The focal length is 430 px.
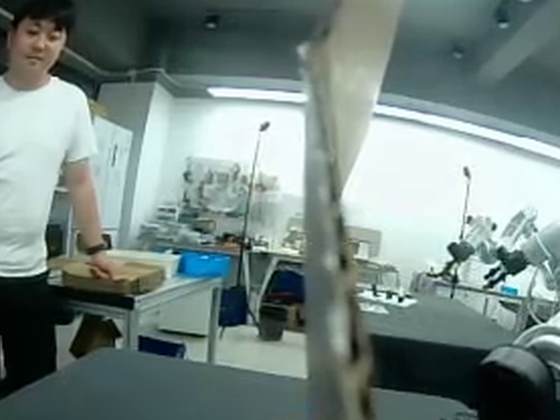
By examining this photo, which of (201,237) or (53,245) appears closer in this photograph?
(53,245)

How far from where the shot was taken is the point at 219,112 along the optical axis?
16.474 feet

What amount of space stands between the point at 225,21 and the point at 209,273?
3524 mm

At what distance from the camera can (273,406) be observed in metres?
0.565

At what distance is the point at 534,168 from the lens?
15.248ft

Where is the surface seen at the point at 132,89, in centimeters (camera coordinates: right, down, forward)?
(-162.3, -139.6, 441.7)

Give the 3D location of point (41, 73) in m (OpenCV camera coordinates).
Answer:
(-0.622, -0.395, 0.959)

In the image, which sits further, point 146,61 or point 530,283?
point 146,61

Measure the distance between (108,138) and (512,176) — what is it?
446.6 centimetres

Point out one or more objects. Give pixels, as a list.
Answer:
- lid (344,324)

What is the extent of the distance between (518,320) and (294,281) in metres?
2.204

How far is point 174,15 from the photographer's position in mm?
4372

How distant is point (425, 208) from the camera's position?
4.706 m

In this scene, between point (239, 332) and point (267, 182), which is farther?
point (267, 182)

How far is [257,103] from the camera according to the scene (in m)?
4.994

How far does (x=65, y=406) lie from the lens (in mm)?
478

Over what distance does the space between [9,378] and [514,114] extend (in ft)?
16.099

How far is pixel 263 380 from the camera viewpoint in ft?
2.194
